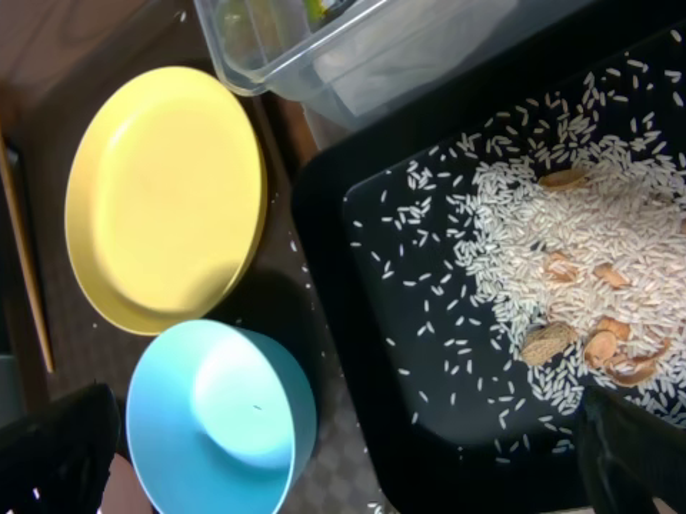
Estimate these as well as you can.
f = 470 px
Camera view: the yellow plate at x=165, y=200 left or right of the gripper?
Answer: Left
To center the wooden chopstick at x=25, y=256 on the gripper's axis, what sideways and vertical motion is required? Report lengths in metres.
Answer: Left 0.271 metres, then down 0.093 metres
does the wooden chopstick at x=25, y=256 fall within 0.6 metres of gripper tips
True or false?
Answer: True
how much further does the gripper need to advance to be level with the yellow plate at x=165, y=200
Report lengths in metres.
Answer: Approx. 0.245 metres
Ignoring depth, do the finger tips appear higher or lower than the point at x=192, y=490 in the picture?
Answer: Higher
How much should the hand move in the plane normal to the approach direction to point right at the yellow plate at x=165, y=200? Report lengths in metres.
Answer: Left 0.127 metres, then down 0.031 metres
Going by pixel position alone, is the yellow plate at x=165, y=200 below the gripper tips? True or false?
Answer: False
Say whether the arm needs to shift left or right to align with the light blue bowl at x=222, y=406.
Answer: Left
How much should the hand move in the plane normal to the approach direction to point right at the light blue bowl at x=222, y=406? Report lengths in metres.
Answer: Left 0.077 metres, then down 0.141 metres
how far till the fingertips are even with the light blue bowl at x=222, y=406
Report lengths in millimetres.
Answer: Approx. 158 millimetres
